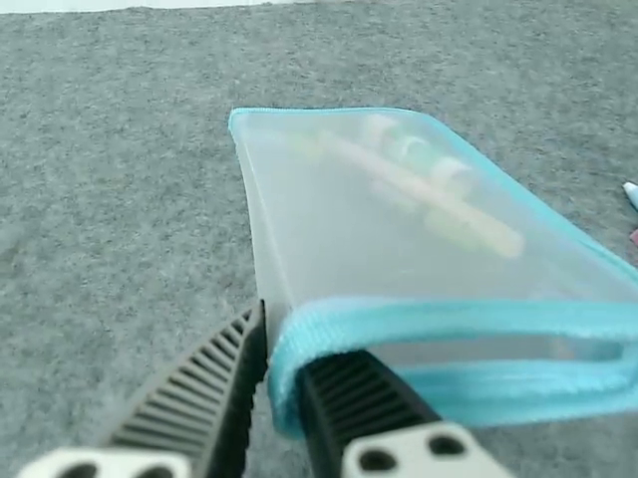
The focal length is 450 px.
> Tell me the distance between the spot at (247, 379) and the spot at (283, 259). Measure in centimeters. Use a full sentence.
Measured point to point, the spot at (247, 379) and the spot at (283, 259) are 10.2 cm apart.
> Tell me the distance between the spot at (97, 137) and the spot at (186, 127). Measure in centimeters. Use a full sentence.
Measured point to point, the spot at (97, 137) and the spot at (186, 127) are 5.1 cm apart.
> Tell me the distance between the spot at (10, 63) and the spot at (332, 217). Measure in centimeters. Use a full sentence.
Measured point to point, the spot at (10, 63) and the spot at (332, 217) are 24.6 cm apart.
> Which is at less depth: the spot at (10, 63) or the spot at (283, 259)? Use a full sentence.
Of the spot at (283, 259) and the spot at (10, 63), the one nearer the lens is the spot at (283, 259).
